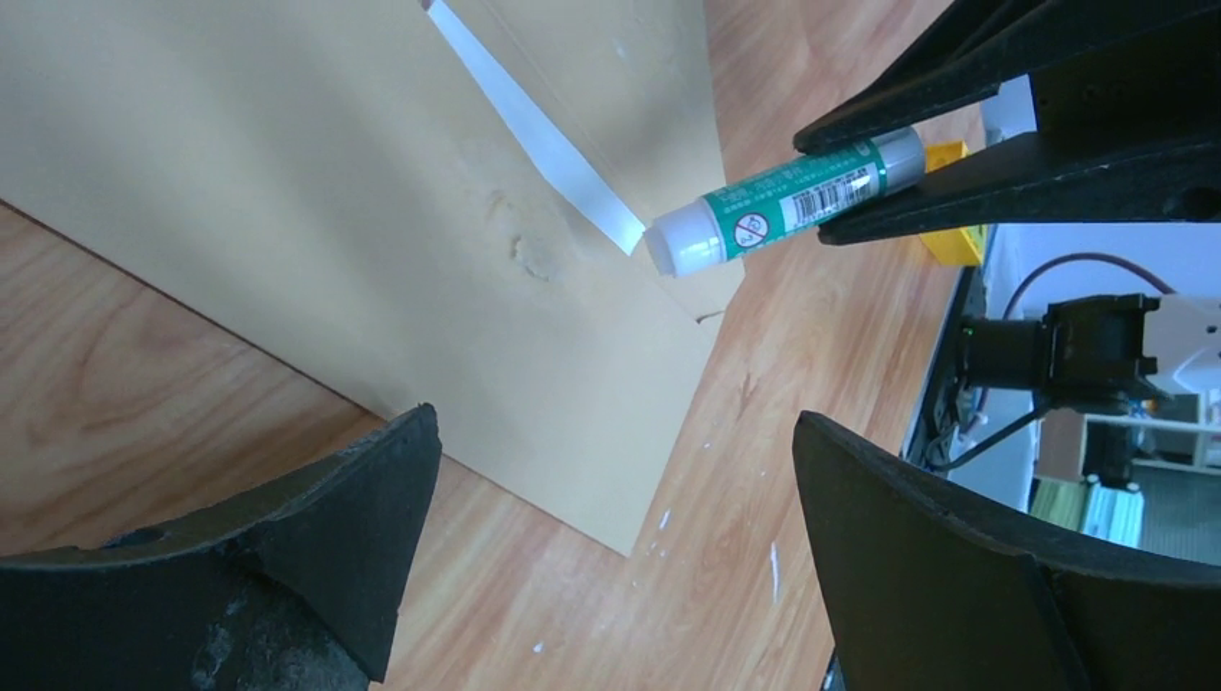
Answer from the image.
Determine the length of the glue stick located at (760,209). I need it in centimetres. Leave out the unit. 7.7
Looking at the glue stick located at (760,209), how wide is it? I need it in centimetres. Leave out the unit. 1.8
